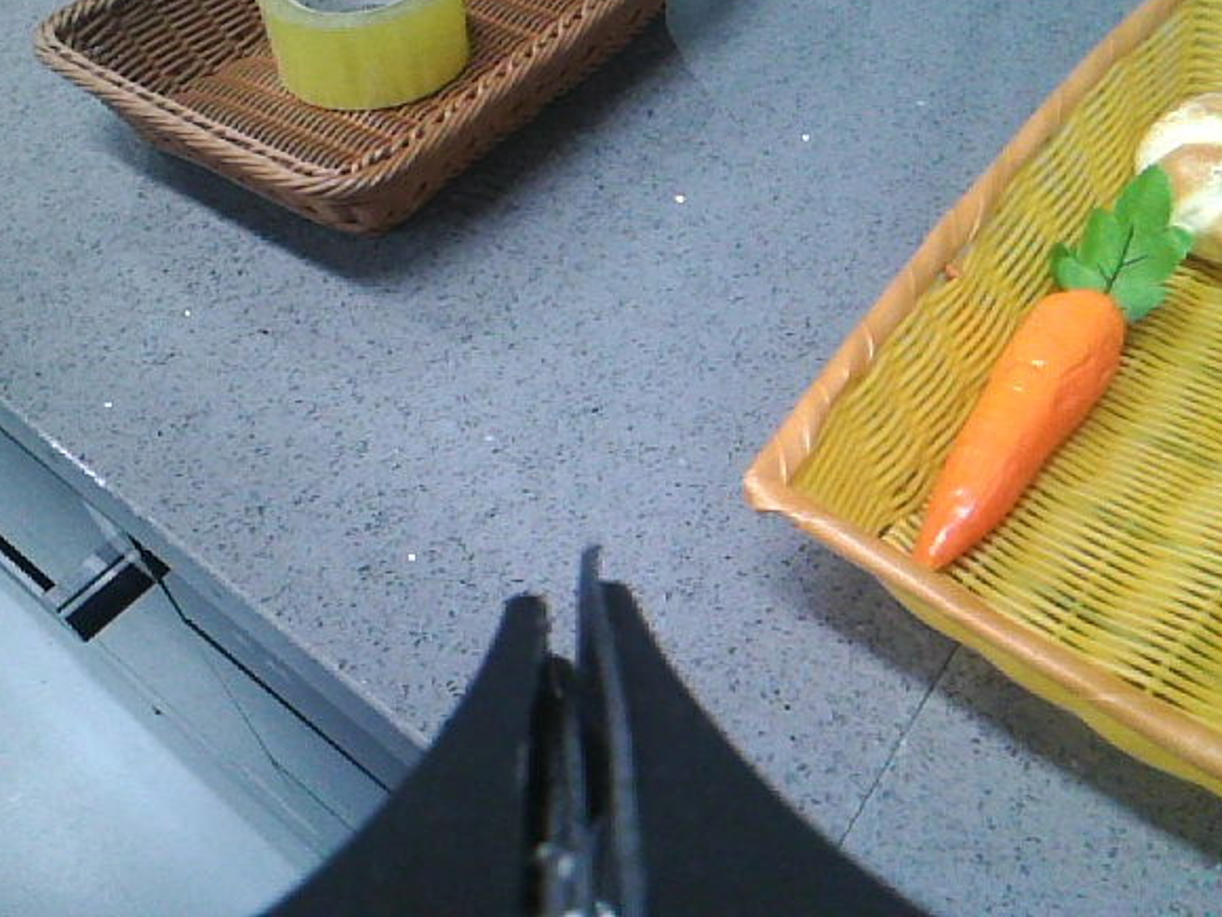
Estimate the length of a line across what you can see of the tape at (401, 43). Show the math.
Actual size: about 10.3 cm
Edge pixels: (269, 34), (463, 6)
Size in pixels = sqrt((463 - 269)^2 + (34 - 6)^2) = 196 px
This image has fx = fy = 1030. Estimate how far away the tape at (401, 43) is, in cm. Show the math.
Depth = focal length * actual size / size in pixels = 1030 * 10.3 / 196 = 54.1 cm
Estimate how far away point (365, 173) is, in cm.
44.8
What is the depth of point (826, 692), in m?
0.35
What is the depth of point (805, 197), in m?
0.53
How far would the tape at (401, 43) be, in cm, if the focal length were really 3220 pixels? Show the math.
Depth = focal length * actual size / size in pixels = 3220 * 10.3 / 196 = 169.2 cm
